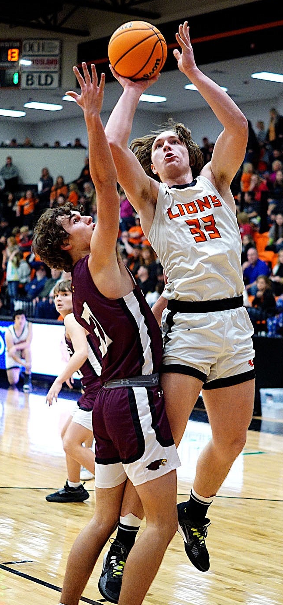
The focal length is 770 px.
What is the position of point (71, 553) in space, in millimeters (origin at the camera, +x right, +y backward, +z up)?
(-275, -3022, -990)

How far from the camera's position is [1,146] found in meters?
22.7

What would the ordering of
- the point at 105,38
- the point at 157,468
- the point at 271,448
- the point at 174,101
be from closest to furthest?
1. the point at 157,468
2. the point at 271,448
3. the point at 105,38
4. the point at 174,101

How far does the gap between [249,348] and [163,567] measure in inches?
60.0

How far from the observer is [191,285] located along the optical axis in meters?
3.25

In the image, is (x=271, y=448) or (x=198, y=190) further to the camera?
(x=271, y=448)

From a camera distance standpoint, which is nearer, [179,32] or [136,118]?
[179,32]

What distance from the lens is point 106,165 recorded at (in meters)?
2.82

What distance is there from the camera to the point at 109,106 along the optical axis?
21.6m

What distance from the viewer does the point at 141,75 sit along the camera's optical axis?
3271 millimetres

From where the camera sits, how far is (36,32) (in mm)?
18625

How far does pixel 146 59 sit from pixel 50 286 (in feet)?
39.9

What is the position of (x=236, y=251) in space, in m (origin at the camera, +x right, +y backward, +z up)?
(0.41, -3.33, 0.22)

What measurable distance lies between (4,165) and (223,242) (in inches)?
787

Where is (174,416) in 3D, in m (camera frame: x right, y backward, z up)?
(0.13, -3.10, -0.46)

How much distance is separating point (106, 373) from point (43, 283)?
1274cm

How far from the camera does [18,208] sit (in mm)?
20821

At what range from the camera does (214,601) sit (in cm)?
367

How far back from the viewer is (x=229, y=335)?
326cm

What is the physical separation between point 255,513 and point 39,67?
12757 mm

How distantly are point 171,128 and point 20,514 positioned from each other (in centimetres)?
288

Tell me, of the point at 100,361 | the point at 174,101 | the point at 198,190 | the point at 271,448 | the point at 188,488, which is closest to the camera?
the point at 198,190
